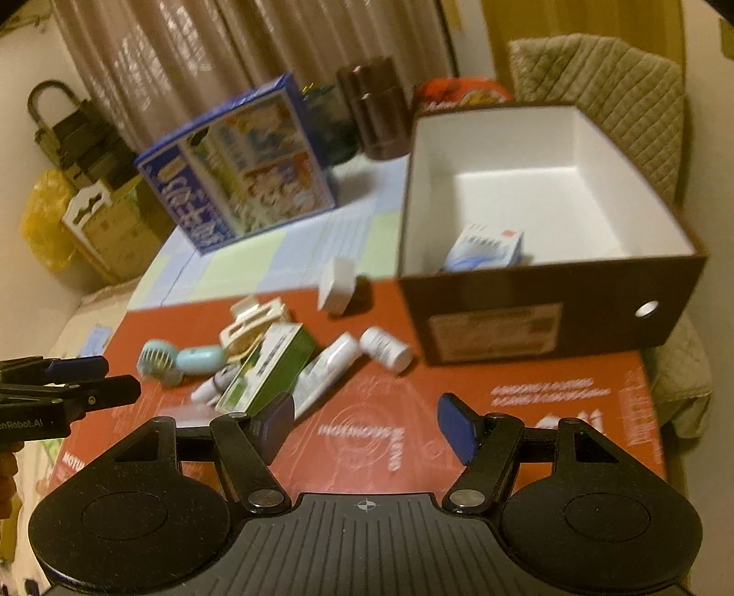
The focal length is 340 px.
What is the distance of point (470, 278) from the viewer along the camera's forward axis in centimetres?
21.5

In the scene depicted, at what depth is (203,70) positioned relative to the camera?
1.182 metres

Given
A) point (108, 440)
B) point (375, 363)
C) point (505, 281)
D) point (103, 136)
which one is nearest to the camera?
point (505, 281)

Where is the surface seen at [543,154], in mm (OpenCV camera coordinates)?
(271, -247, 430)

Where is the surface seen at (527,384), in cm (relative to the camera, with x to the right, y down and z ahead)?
(13.9, 5.8, 26.9)

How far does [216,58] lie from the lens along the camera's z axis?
3.741ft

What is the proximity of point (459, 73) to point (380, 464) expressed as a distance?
1.447 m

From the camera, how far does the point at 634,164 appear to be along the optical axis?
0.799 feet

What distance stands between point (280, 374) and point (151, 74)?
72.05 inches

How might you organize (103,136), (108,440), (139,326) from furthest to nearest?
(103,136), (139,326), (108,440)

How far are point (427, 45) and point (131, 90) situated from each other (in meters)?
1.523

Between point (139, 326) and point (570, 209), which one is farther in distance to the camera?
point (139, 326)

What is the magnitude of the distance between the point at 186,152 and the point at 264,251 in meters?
0.205

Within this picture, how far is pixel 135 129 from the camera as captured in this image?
1.420 m

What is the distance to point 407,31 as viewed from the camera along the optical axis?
1.051m

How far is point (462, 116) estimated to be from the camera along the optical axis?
41.5 cm

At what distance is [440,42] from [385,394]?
1412 millimetres

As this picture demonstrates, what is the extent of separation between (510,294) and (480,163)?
342 mm

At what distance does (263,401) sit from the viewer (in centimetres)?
30.2

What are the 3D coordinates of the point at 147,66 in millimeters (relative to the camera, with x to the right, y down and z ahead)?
(-1098, -1260, 1103)

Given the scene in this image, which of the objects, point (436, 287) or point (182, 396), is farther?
point (182, 396)

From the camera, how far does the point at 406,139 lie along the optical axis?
0.575 meters

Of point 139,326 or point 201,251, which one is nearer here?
point 139,326
